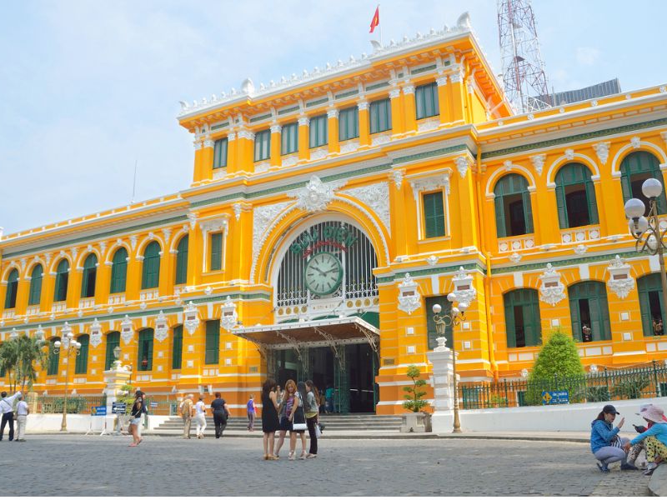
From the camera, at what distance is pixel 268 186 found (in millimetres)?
30808

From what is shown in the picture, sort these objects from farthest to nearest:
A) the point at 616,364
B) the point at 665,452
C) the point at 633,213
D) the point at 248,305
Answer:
the point at 248,305 → the point at 616,364 → the point at 633,213 → the point at 665,452

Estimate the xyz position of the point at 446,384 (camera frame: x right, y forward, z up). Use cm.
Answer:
(360, 2053, -429)

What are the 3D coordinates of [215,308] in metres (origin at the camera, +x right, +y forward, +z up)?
(-5.54, 30.40, -2.76)

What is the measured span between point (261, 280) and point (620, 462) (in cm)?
2170

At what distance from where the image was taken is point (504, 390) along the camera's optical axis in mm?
21412

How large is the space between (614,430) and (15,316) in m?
39.3

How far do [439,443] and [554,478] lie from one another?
7.57 m

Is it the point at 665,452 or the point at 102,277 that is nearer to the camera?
the point at 665,452

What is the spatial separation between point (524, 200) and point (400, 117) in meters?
6.45

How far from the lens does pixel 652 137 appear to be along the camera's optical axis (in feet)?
81.2

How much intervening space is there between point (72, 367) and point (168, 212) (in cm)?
1069

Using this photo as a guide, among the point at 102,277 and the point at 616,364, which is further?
the point at 102,277

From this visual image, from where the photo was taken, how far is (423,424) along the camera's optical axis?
21.0 m

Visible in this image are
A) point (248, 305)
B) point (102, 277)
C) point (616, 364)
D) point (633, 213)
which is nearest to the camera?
point (633, 213)

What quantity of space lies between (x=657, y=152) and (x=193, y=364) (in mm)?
21806

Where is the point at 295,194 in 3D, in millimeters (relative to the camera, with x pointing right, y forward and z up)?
(-1752, 29900, 2565)

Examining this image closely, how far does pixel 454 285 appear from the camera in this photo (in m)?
24.8

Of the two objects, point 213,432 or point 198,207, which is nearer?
point 213,432

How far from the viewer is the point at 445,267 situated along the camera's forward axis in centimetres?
2537

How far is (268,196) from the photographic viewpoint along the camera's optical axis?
101 feet

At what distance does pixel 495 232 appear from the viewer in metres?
26.7

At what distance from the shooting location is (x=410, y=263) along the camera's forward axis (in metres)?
25.9
